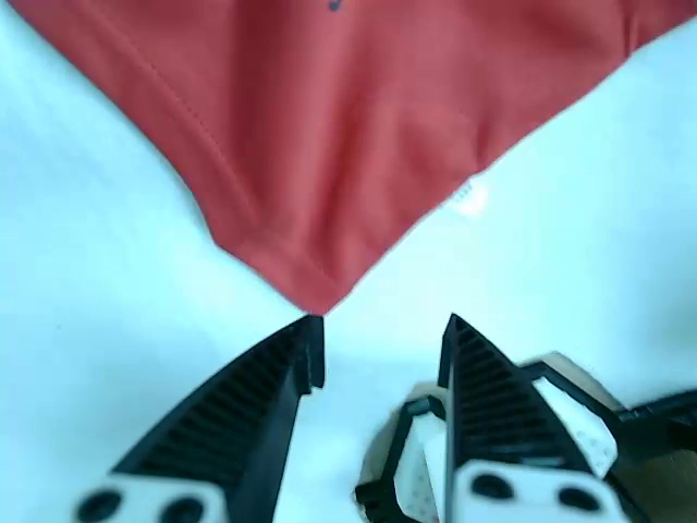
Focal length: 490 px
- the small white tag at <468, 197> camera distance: 184 mm
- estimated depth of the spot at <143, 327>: 203 mm
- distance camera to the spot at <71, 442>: 233 mm
